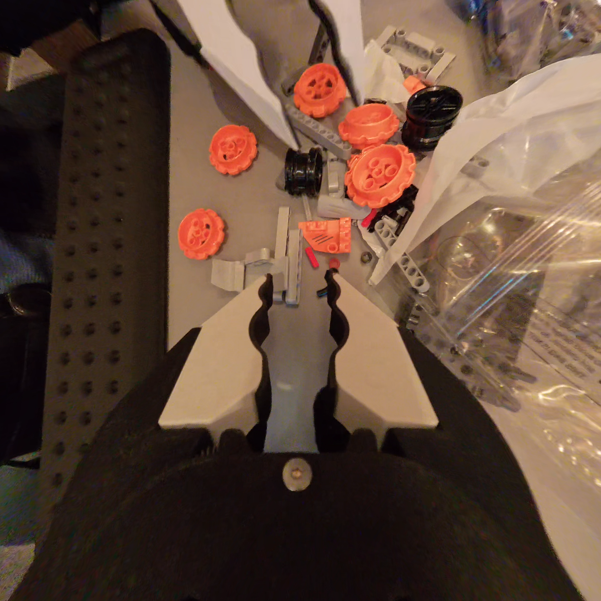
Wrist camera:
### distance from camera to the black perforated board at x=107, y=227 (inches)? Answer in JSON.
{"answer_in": 7.9}

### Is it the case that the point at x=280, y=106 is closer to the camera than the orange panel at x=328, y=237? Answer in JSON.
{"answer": true}

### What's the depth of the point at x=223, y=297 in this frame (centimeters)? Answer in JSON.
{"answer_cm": 19.6}

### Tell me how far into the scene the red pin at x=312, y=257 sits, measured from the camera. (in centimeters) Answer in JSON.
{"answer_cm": 18.1}

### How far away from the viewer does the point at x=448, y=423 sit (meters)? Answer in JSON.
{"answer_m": 0.062}

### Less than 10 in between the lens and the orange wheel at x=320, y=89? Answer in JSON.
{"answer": true}

